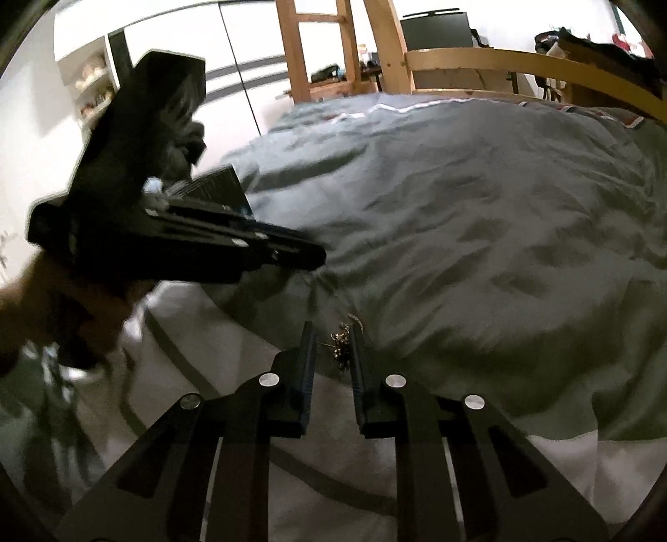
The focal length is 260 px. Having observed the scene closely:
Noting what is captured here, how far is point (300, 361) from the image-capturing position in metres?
0.091

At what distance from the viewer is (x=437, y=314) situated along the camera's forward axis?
0.130 metres

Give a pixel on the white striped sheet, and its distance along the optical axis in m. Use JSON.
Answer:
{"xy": [234, 375], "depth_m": 0.134}

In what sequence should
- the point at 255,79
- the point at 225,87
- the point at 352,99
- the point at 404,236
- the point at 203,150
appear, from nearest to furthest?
the point at 404,236 < the point at 352,99 < the point at 203,150 < the point at 225,87 < the point at 255,79

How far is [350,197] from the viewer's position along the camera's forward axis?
0.746 ft

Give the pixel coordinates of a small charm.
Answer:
(342, 348)

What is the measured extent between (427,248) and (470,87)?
6.612ft

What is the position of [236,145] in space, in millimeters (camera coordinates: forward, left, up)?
(1971, 859, 1093)

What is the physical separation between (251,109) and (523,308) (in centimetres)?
249.4

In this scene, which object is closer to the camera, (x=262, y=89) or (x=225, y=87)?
(x=225, y=87)

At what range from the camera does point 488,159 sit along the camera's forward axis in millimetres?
223

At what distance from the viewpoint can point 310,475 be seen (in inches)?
3.52

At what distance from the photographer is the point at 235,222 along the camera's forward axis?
6.45 inches

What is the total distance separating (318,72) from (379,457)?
213.3 cm

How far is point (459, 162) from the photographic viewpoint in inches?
9.05

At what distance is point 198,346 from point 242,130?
7.669 feet

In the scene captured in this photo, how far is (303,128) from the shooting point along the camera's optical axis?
507 mm

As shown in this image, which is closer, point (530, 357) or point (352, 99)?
point (530, 357)

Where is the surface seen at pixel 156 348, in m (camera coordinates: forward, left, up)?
(0.142, 0.123, -0.055)
